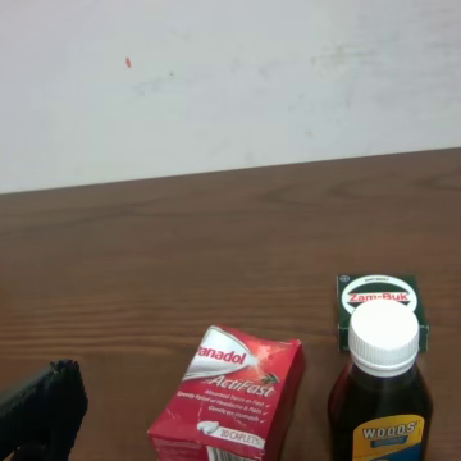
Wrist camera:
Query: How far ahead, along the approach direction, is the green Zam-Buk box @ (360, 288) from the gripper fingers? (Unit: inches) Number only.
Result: 8.0
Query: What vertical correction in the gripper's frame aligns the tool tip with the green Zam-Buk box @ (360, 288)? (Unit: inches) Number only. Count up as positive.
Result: -4.4
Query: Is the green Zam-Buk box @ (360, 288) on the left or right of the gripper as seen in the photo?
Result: right
